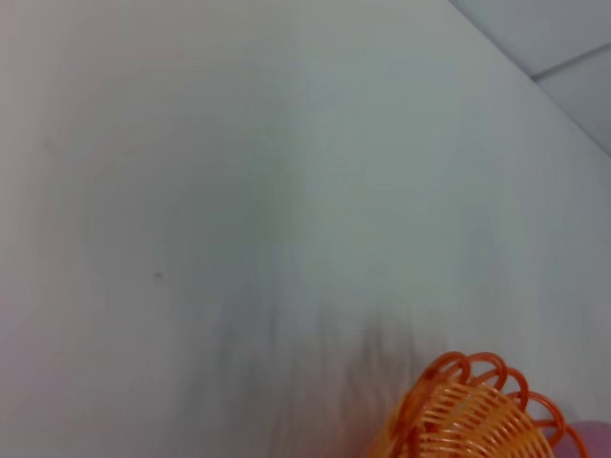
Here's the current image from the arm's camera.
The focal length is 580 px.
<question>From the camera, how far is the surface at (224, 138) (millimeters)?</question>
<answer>About 230 millimeters</answer>
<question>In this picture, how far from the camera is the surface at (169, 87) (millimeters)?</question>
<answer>About 217 millimeters</answer>
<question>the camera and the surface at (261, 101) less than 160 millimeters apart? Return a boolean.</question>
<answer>False</answer>
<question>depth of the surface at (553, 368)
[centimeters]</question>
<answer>About 39.9 centimeters</answer>
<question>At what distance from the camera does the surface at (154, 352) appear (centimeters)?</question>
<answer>About 18.4 centimeters</answer>
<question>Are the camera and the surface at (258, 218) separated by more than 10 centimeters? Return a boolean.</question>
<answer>True</answer>
